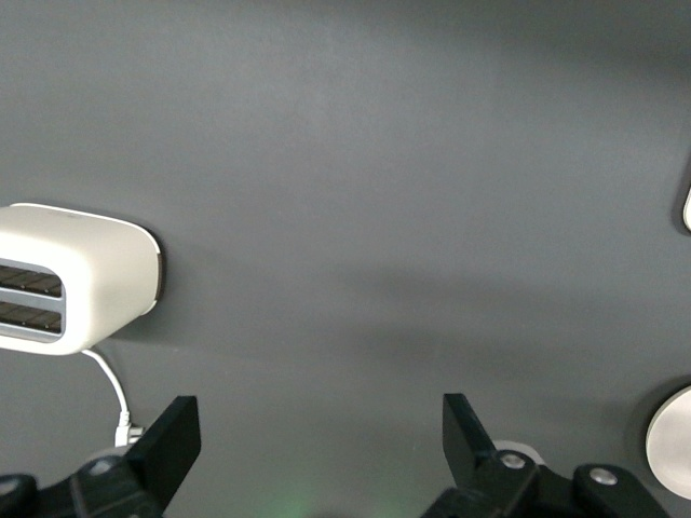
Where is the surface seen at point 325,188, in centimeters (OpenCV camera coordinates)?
(-3.1, -9.9, 55.0)

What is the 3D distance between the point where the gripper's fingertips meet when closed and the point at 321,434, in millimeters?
515

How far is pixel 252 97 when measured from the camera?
528 mm

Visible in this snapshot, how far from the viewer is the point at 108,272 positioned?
46.3 centimetres

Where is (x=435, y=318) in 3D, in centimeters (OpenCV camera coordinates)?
(12.1, 7.7, 58.5)

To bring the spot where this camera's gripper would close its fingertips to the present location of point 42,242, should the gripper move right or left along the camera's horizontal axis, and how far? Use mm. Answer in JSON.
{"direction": "left", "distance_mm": 307}

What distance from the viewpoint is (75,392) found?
2.119 ft

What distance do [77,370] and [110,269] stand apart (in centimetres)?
27.7

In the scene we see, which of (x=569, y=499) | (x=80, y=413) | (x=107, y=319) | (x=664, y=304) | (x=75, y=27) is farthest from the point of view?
(x=80, y=413)

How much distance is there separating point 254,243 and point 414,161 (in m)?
0.239

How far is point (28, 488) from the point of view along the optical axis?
100mm

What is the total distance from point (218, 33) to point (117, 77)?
5.66 inches

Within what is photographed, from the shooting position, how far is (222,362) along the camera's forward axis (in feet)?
2.027

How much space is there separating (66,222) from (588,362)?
2.348ft

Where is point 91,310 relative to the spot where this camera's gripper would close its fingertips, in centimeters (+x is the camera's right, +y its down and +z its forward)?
(-26.7, -1.2, 28.2)

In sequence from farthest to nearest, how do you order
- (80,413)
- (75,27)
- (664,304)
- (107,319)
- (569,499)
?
(80,413)
(664,304)
(75,27)
(107,319)
(569,499)

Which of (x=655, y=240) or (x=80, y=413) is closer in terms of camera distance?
(x=655, y=240)

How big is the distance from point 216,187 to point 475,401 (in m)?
0.477

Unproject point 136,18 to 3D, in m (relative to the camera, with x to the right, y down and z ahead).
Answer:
(-0.262, -0.302, 0.512)

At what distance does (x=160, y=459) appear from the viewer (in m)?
0.121

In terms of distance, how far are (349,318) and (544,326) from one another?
27.2 cm

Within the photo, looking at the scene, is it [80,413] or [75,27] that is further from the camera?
[80,413]

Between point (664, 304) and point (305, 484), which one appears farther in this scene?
point (305, 484)

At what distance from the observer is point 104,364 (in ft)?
2.026

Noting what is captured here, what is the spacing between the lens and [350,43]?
50.7cm

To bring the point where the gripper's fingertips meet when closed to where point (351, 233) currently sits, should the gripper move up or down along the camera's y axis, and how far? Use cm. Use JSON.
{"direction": "up", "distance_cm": 10.2}

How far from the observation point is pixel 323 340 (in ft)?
1.973
